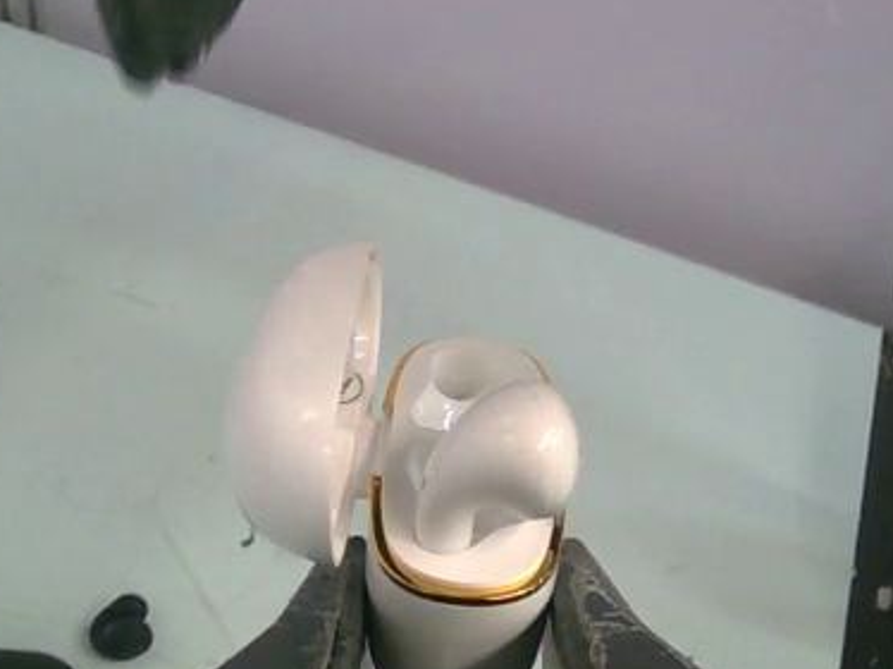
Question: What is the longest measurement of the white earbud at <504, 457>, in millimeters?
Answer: My estimate is 18 mm.

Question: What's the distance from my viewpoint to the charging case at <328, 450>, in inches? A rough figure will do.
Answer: 4 in or so.

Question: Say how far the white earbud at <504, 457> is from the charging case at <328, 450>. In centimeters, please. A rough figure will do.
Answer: About 2 cm apart.

